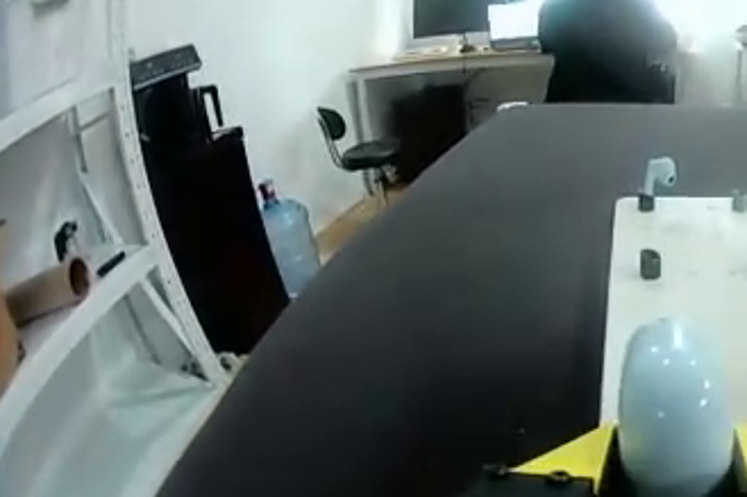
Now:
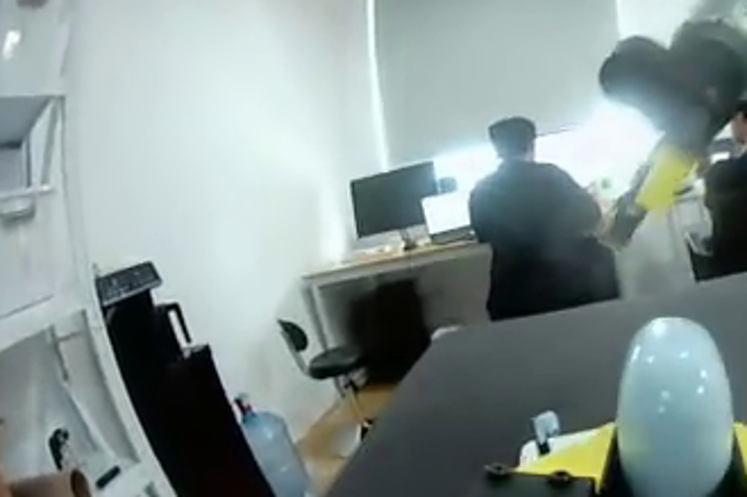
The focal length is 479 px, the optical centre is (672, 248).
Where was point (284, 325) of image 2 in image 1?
[324, 113]
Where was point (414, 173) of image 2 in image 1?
out of view
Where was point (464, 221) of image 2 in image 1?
[529, 31]
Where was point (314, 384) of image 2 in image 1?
[344, 175]
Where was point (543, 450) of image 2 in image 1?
[642, 207]
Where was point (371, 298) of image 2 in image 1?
[416, 97]
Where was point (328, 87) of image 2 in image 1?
out of view
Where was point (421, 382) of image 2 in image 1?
[483, 143]
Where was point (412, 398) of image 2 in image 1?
[472, 155]
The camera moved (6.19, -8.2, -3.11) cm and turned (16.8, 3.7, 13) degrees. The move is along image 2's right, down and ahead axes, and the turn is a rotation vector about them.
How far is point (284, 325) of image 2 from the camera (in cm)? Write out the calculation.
Match in image 1: (324, 113)
Lens distortion: too large to triangulate
Estimated depth ~ 131.9 cm
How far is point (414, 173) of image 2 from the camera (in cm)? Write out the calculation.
Match in image 1: out of view, so can't triangulate
Estimated depth ~ 220.5 cm
